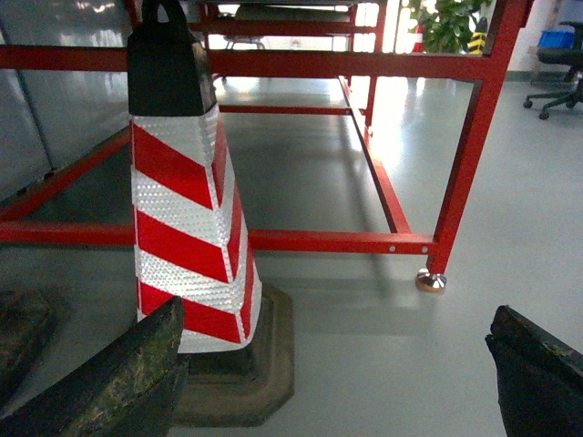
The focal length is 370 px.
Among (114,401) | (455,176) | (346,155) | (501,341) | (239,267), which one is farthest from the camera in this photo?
(346,155)

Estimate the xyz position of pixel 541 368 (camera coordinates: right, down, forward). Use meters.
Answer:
(0.054, 0.032, 0.080)

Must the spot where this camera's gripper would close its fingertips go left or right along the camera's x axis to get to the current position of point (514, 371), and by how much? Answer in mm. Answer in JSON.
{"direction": "right", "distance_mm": 43}

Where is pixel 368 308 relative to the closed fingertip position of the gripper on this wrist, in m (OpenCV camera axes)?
(0.162, 0.179, 0.787)

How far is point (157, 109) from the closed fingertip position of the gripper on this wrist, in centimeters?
46.6

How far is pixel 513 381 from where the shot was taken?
0.288 feet

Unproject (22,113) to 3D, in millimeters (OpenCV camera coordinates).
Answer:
(-910, -371, 1192)

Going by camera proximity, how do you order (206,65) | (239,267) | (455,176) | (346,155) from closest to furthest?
(206,65), (239,267), (455,176), (346,155)

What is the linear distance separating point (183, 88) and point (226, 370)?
494 millimetres

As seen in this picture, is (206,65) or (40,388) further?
(40,388)

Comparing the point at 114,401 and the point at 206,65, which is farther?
the point at 206,65

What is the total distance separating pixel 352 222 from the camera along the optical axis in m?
1.23

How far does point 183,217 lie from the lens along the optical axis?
1.792ft

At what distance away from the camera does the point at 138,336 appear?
0.265 ft

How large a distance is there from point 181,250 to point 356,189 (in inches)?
39.42

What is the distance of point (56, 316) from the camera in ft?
2.78

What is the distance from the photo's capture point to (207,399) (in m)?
0.65

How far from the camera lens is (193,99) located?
0.48 meters

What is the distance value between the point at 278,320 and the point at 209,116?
0.48m

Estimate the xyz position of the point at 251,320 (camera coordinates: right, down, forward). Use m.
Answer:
(-0.089, 0.180, 0.692)

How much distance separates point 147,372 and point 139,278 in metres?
0.56

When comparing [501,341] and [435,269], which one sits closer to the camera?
[501,341]

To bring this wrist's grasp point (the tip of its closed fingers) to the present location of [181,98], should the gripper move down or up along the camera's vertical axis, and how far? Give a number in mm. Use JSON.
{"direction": "up", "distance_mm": 192}

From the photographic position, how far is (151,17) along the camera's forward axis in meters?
0.48

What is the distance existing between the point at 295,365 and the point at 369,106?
5.305 ft

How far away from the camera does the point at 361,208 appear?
4.318 feet
